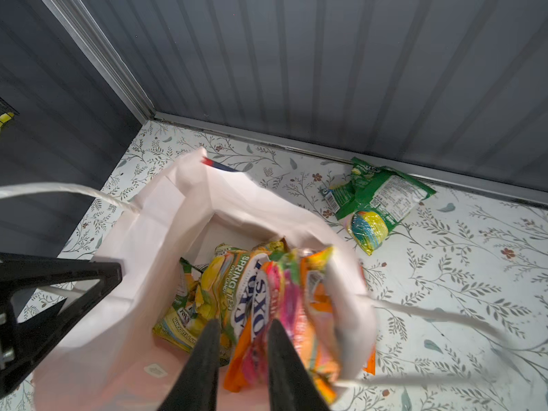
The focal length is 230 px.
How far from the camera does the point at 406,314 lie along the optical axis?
375 millimetres

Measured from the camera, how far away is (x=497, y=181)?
445mm

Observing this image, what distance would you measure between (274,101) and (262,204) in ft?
0.992

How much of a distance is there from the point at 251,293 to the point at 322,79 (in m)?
0.324

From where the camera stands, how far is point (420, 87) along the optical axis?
0.344 m

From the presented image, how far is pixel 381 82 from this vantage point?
1.162 ft

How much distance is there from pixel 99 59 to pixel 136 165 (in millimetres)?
228

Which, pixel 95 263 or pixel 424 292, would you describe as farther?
pixel 424 292

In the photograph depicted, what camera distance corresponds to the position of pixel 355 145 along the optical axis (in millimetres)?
480

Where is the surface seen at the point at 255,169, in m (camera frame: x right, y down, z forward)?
(-0.045, -0.074, 0.503)

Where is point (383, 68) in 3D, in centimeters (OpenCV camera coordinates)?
(14.8, -17.7, 33.8)

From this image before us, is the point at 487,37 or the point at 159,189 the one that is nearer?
the point at 159,189

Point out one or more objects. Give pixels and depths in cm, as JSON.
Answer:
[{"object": "green packet", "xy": [378, 196], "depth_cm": 39.5}, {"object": "yellow-green packet", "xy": [222, 281], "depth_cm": 29.9}]

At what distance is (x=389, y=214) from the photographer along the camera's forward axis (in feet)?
1.287

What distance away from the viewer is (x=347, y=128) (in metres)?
0.453

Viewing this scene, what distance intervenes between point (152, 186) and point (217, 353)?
0.147m

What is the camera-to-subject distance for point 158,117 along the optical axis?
0.615 m

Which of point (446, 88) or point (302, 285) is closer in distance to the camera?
point (302, 285)
